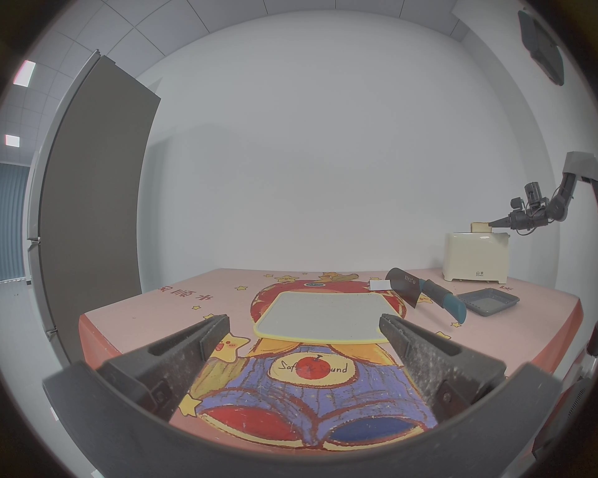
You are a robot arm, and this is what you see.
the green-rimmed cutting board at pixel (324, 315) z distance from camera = 28.2 centimeters
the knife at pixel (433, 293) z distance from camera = 21.7 centimeters
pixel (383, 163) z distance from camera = 55.3 centimeters
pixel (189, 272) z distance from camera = 64.3 centimeters
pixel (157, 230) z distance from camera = 64.6 centimeters
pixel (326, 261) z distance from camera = 60.2 centimeters
